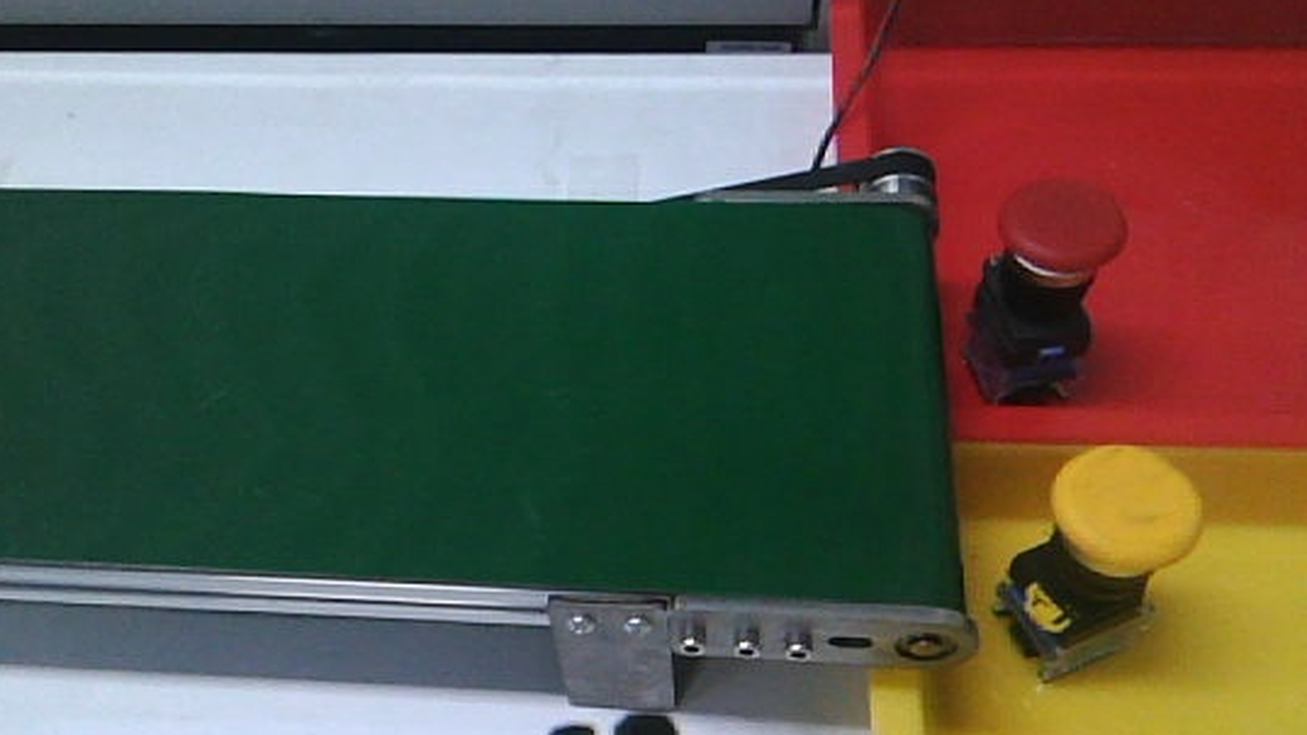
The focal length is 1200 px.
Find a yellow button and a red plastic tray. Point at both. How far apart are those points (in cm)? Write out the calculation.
Yellow button: at (1125, 509), depth ≈ 31.7 cm
Red plastic tray: at (1210, 88), depth ≈ 51.7 cm
Gap across the image ≈ 21.5 cm
Depth gap = 51.7 - 31.7 = 20.0 cm
Distance = sqrt(gap across the image^2 + depth gap^2) = sqrt(21.5^2 + 20.0^2) = 29.4 cm
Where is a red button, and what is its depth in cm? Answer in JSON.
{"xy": [1064, 225], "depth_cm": 37.4}
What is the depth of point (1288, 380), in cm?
43.1
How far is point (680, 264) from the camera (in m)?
0.385
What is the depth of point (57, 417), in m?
0.365
